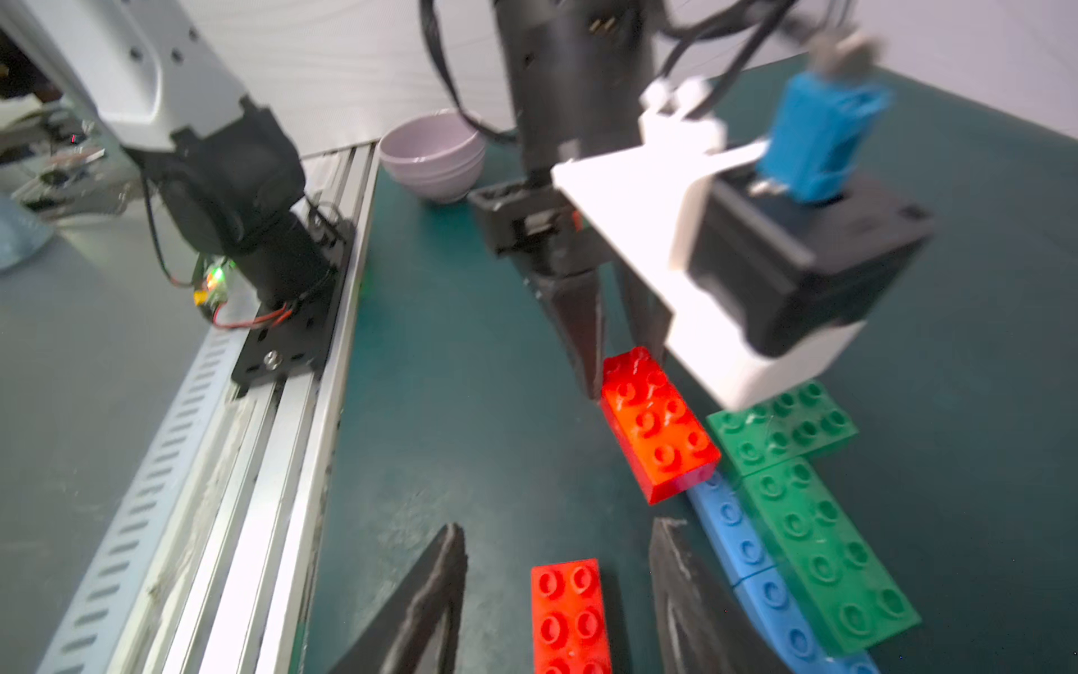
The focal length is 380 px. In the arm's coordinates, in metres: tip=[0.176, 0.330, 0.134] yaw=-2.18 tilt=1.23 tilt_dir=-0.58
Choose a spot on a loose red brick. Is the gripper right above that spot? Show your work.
Loose red brick: at (568, 613)
Going straight down, the gripper lands at: (563, 625)
Error right in the picture ≈ 0.002 m
Error up in the picture ≈ 0.004 m
Picture right, in the arm's axes = (cos(yaw), sin(yaw)) = (cos(-2.18), sin(-2.18)) = (-0.572, -0.820)
Picture up, in the arm's axes = (-sin(yaw), cos(yaw)) = (0.820, -0.572)
Move = error right · picture right + error up · picture up = 0.002 · (-0.572, -0.820) + 0.004 · (0.820, -0.572) = (0.002, -0.004) m
Goal = tip + move = (0.176, 0.330) + (0.002, -0.004) = (0.178, 0.326) m
Length of the move = √(0.002² + (-0.004)²) = 0.004 m
Lined up (within 0.02 m)? 0.004 < 0.02, so yes
